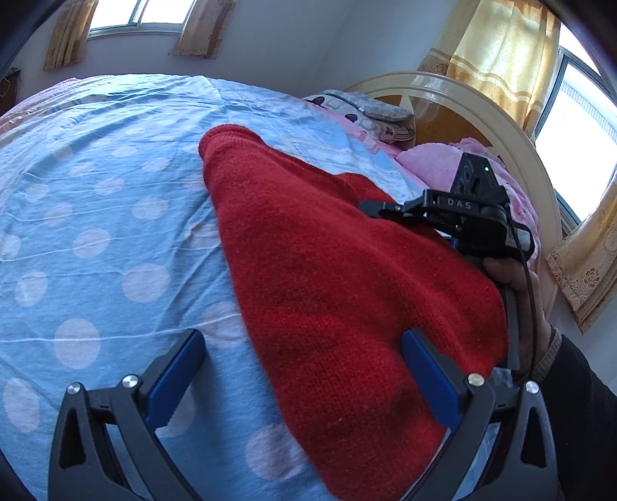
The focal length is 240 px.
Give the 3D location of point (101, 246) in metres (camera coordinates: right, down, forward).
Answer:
(-0.130, -0.011, 0.113)

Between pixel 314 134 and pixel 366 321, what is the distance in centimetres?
48.4

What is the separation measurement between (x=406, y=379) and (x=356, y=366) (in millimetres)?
27

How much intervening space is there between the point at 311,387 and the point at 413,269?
0.324 feet

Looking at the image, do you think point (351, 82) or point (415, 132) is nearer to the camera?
point (415, 132)

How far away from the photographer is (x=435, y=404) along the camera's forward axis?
6.7 centimetres

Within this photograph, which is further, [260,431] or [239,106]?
[239,106]

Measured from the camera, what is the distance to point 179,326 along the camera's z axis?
0.106 meters

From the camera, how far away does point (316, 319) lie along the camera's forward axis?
99 millimetres

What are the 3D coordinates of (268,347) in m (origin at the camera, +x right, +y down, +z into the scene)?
(-0.014, 0.037, 0.098)

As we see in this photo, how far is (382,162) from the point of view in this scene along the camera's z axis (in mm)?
543

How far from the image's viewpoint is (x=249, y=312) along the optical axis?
0.362 ft

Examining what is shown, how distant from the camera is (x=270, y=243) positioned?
0.377 feet

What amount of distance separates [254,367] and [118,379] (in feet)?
0.226

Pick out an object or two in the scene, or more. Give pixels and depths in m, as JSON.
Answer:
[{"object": "fuzzy red knit garment", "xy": [347, 293], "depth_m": 0.107}]

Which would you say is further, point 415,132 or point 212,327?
point 415,132

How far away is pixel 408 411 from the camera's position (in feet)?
0.274

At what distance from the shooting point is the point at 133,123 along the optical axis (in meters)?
0.235
